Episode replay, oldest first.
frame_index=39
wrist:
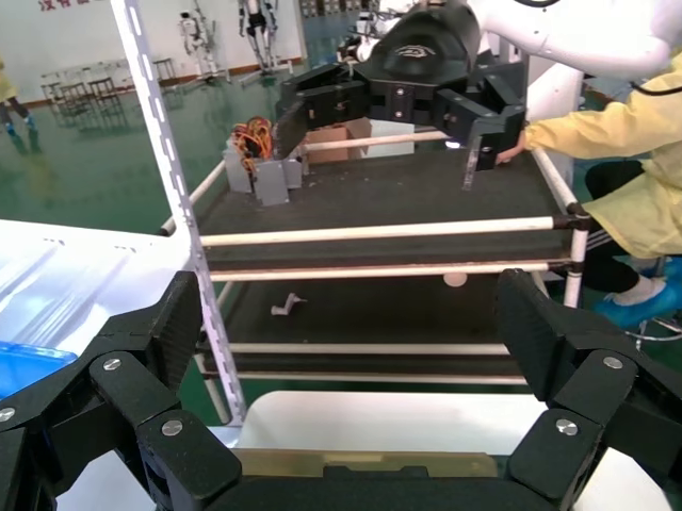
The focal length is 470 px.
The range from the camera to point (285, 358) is 1.67 meters.
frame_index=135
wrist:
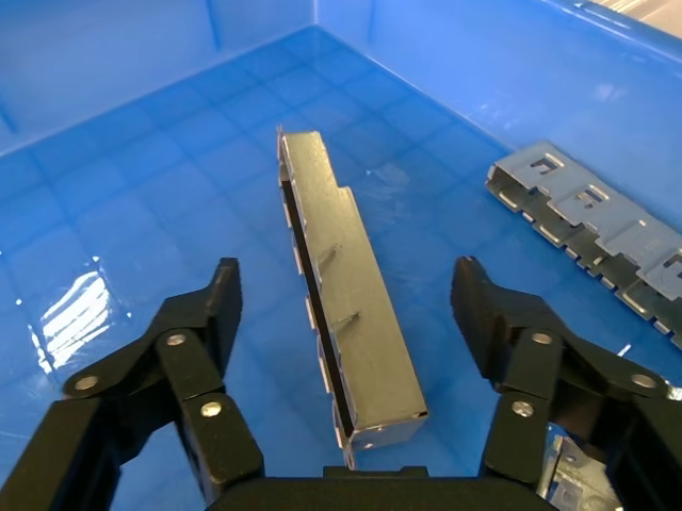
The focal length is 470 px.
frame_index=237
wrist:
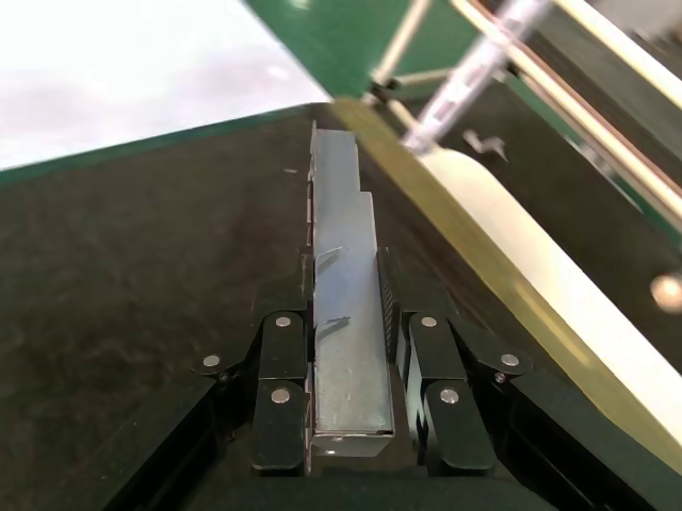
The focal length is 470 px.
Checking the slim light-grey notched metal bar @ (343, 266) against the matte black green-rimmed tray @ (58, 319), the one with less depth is the slim light-grey notched metal bar.
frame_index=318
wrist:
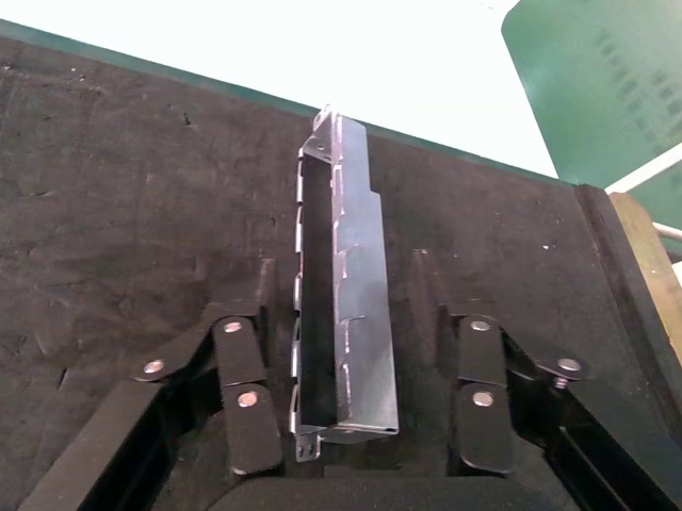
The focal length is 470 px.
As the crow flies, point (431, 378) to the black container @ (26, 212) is 0.17 meters.
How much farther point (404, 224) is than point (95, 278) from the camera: 0.08 meters.
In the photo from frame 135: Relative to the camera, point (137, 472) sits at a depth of 0.15 meters.
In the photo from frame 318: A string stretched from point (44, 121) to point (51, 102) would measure 0.01 meters.
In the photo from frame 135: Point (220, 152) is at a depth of 0.23 meters.
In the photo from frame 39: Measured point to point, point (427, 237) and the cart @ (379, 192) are 0.39 meters apart.
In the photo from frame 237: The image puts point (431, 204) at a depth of 0.38 meters.
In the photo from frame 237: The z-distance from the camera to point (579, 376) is 0.35 meters.
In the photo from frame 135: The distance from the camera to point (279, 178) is 0.22 meters.
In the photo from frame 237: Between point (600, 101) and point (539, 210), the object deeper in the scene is point (539, 210).
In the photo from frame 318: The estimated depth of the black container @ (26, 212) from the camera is 0.15 meters.
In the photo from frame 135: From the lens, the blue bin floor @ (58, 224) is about 0.21 meters away.
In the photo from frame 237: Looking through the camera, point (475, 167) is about 0.53 meters away.
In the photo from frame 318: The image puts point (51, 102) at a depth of 0.17 meters.
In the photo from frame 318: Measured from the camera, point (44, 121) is 0.16 meters away.
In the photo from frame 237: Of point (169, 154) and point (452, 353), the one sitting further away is point (169, 154).
